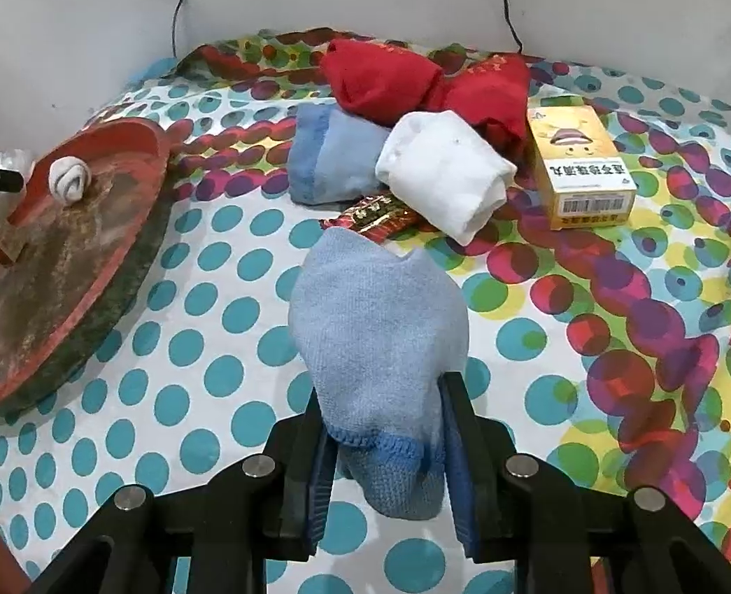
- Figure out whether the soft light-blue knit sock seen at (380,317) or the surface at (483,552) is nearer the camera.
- Closer: the surface at (483,552)
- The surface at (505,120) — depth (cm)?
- That's 23 centimetres.
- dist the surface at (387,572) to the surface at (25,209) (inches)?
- The distance is about 20 inches.
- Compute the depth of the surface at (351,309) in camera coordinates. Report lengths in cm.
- Somewhere near 11 centimetres.
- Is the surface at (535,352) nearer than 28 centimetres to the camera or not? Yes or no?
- yes
